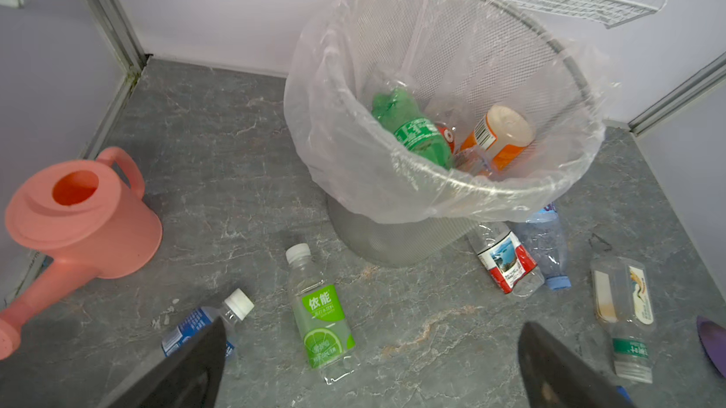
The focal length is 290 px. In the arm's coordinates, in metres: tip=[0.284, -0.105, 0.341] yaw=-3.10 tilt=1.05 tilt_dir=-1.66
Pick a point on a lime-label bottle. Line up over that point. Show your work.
Lime-label bottle: pixel (323, 316)
Going straight down, the gripper lands at: (305, 367)
Error right in the image ≈ 0.013 m
Error up in the image ≈ 0.048 m
Image right, in the arm's axes = (cos(yaw), sin(yaw)) = (cos(-3.10), sin(-3.10)) = (-0.999, -0.042)
Image up, in the arm's axes = (-sin(yaw), cos(yaw)) = (0.042, -0.999)
Move = error right × image right + error up × image up = 0.013 × (-0.999, -0.042) + 0.048 × (0.042, -0.999) = (-0.011, -0.048) m
New position = tip + move = (0.284, -0.105) + (-0.011, -0.048) = (0.273, -0.153) m
Distance to move = √((-0.011)² + (-0.048)²) = 0.049 m
Lined up already (within 0.02 m)? 0.049 ≥ 0.02, so no
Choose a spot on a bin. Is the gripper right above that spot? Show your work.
Bin: pixel (461, 185)
Going straight down, the gripper lands at: (305, 367)
Error right in the image ≈ 0.083 m
Error up in the image ≈ 0.097 m
Image right, in the arm's axes = (cos(yaw), sin(yaw)) = (cos(-3.10), sin(-3.10)) = (-0.999, -0.042)
Image up, in the arm's axes = (-sin(yaw), cos(yaw)) = (0.042, -0.999)
Move = error right × image right + error up × image up = 0.083 × (-0.999, -0.042) + 0.097 × (0.042, -0.999) = (-0.079, -0.100) m
New position = tip + move = (0.284, -0.105) + (-0.079, -0.100) = (0.205, -0.205) m
Distance to move = √((-0.079)² + (-0.100)²) = 0.127 m
Lined up (within 0.02 m)? 0.127 ≥ 0.02, so no
